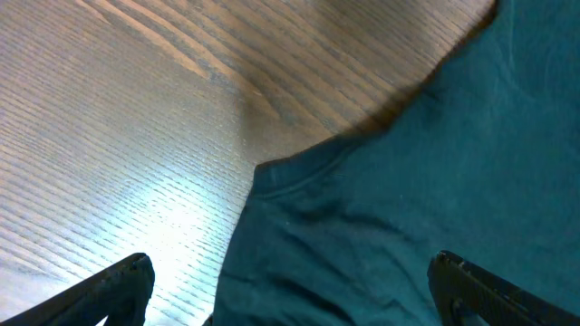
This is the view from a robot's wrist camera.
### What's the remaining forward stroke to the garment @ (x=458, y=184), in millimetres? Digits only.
150

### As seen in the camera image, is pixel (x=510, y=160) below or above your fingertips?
above

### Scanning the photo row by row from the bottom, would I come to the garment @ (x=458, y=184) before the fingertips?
no

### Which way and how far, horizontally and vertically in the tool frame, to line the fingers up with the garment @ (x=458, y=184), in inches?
right 5.7 / down 2.2

